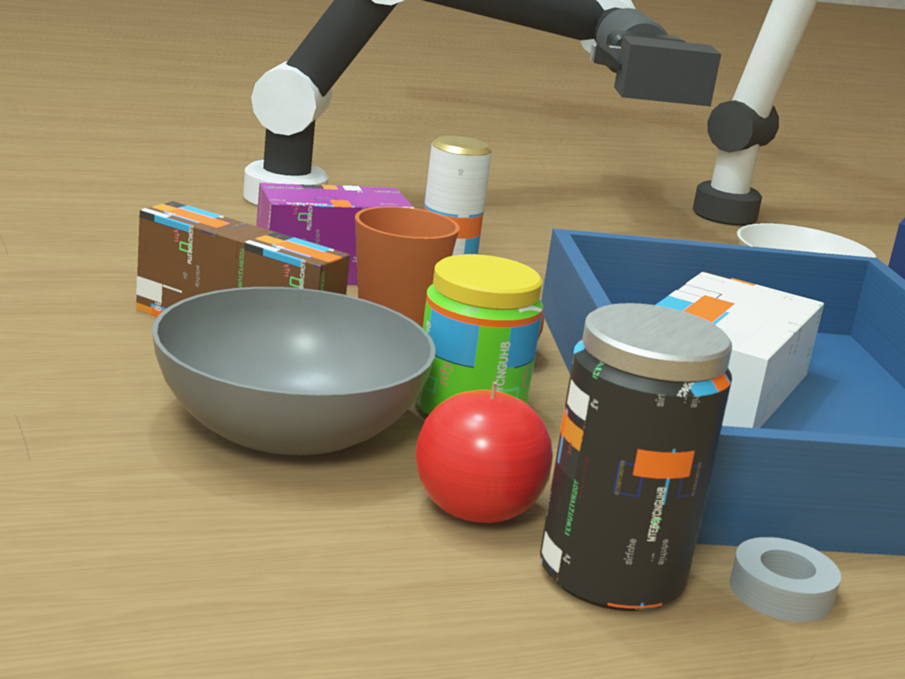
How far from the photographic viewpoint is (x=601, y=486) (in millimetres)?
693

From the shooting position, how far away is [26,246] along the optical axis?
115.1 centimetres

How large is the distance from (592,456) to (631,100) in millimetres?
1570

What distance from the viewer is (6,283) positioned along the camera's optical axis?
3.488ft

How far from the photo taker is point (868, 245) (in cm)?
150.3

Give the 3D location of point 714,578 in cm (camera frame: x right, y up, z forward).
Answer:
(15.4, -14.0, 76.6)

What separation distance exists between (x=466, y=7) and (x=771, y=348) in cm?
56.1

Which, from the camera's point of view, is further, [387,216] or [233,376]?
[387,216]

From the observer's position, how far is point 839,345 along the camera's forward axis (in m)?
1.162

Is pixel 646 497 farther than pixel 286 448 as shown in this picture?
No

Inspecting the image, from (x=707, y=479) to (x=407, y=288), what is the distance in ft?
1.209

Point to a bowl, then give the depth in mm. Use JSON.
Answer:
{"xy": [292, 360], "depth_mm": 936}

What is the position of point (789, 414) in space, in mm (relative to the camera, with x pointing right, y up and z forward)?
(259, -58, 1001)

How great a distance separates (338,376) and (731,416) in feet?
0.937

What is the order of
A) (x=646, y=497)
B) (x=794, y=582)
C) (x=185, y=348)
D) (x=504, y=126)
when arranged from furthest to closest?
(x=504, y=126)
(x=185, y=348)
(x=794, y=582)
(x=646, y=497)

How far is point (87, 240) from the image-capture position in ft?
3.891

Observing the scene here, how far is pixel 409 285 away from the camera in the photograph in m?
1.011

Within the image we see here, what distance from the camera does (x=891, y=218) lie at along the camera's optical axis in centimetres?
163.7
